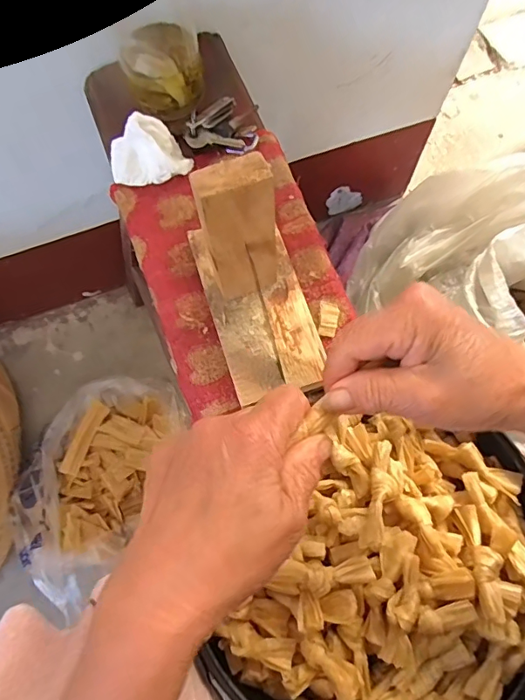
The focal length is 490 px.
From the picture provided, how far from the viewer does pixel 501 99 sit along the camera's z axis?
3.388 feet

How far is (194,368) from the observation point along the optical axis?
1.232 feet

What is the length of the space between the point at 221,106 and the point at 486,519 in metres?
0.41

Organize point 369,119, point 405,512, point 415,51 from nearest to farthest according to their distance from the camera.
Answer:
point 405,512, point 415,51, point 369,119

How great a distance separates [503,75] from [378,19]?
66.9cm

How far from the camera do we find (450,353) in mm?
227

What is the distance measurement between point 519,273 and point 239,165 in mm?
469

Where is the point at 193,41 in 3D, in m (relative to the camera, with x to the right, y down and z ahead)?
(-0.059, -0.262, 0.417)

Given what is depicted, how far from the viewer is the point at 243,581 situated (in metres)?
0.21

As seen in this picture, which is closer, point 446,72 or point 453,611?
point 453,611

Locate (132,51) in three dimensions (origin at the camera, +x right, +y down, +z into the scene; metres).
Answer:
(-0.110, -0.252, 0.414)

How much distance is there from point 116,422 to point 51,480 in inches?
4.63

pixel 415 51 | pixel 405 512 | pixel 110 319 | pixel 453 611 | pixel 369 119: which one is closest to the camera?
pixel 453 611

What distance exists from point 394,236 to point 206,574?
0.58 m

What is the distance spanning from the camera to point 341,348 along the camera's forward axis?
24.8 centimetres

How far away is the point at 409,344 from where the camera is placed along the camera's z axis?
0.770 ft

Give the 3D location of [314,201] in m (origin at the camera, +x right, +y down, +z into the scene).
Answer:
(0.092, -0.263, 0.867)

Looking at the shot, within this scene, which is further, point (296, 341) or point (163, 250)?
point (163, 250)

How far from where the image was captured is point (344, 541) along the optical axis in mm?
391

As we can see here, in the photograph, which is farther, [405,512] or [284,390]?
[405,512]

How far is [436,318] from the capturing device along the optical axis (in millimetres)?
230

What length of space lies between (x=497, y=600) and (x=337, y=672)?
0.12 metres

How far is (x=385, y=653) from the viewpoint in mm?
346
